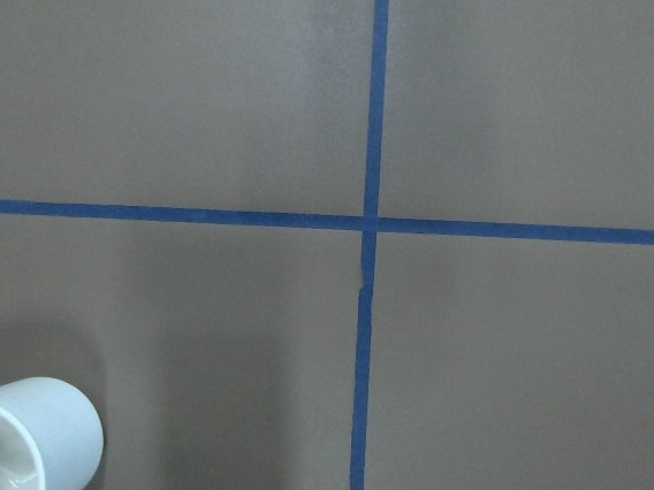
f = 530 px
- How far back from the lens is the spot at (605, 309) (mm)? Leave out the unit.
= 367
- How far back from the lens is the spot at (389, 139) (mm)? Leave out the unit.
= 376
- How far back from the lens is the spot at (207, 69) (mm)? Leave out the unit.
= 382
